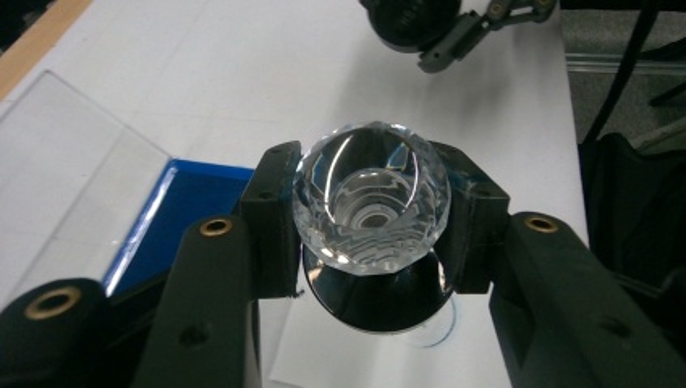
Along the viewing direction, how far away is the surface at column 528, row 274 in mm? No need to be exact.
About 67mm
ok so the surface at column 558, row 227 and the surface at column 575, row 37, which one is further away from the camera in this shot
The surface at column 575, row 37
Let me know the depth of the surface at column 274, row 181. Answer in mm. No need to be exact.
About 87mm
What's the z-distance of the surface at column 363, row 97 from the camera in mm? No need to be exact.
About 277mm
Tell me the distance between the surface at column 363, row 97 and the surface at column 558, row 227. Answer in mm. No need to be exact.
About 221mm
How far is the surface at column 117, row 147 from where the picture was taken in mm? No need to be exact.
About 285mm
Give me the range from the camera to the surface at column 115, row 219. Answer in mm. No need to be exact.
About 250mm
